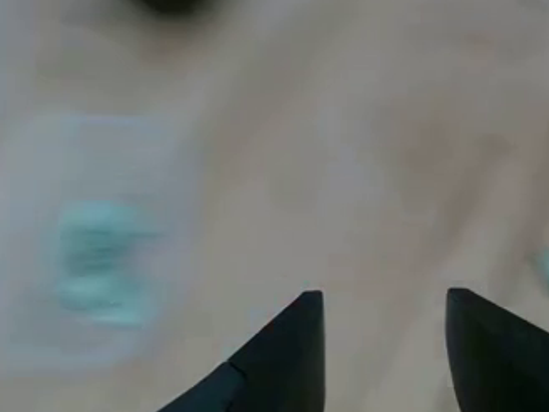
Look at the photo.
The distance between the lens and the spot at (429, 84) is 420 mm.
The photo places the spot at (364, 157) at a depth of 389 mm.
In the comparison between the spot at (464, 172) and the spot at (544, 397), the closer to the camera is the spot at (544, 397).
Relative to the camera, the spot at (2, 231) sits at a depth of 354 mm.
distance from the spot at (486, 399) to the spot at (544, 397) is roughly 20 mm
Looking through the camera, the spot at (486, 399) is about 81 mm away.
